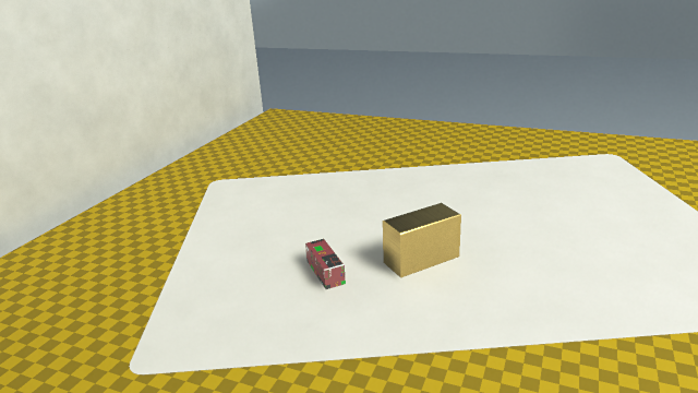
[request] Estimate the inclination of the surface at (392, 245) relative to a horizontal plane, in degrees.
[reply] 90°
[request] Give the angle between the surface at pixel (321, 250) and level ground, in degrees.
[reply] 0°
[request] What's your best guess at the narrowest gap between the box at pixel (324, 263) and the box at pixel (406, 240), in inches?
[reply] 2.1 inches
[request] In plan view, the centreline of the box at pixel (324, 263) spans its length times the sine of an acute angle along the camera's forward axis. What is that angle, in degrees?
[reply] 67°
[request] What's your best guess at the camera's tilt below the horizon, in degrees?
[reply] 26°
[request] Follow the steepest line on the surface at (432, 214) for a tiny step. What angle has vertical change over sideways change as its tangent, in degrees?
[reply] 0°
